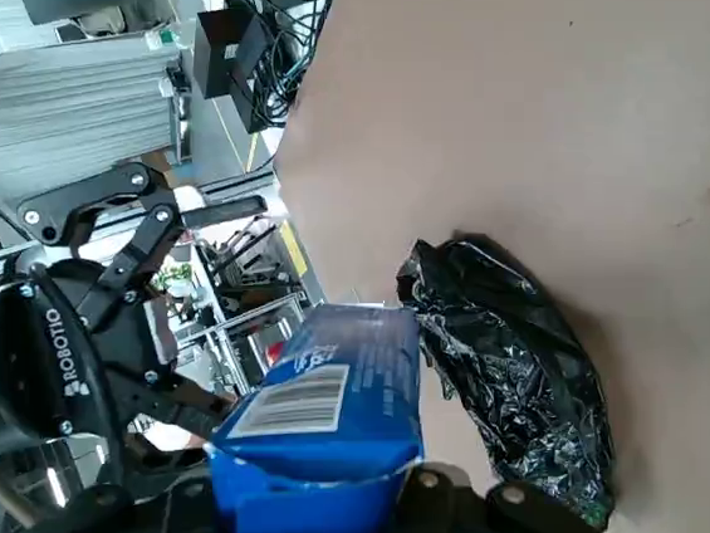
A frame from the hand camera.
The distance from the blue packet at <327, 412> to point <694, 416> is 47.8 cm.
In camera coordinates, the blue packet at <327, 412> has a depth of 11.1 cm.
Point <313, 409> and point <667, 353> differ in depth, and the closer of them is point <313, 409>.
The camera's distance to point <294, 147> comes out to 111.1 cm.
Point <667, 353> and point <693, 412> sit about 6.0 cm from each other.
The scene depth at point <694, 416> is 44.6 cm.
From the camera's viewpoint, the closer of point <502, 20> and point <254, 177> is point <502, 20>.
